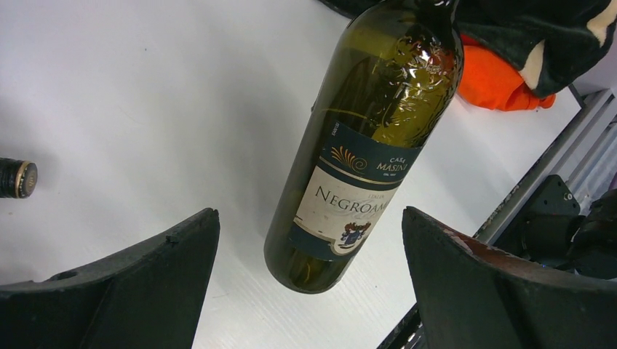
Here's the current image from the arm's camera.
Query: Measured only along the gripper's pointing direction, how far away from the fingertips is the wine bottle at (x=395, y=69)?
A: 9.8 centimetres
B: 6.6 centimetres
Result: B: 6.6 centimetres
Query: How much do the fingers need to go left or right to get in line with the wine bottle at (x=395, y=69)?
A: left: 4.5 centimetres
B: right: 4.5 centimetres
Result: B: right: 4.5 centimetres
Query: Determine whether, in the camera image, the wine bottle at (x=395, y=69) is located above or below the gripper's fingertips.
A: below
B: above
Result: B: above
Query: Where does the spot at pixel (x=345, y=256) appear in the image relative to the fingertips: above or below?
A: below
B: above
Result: A: below
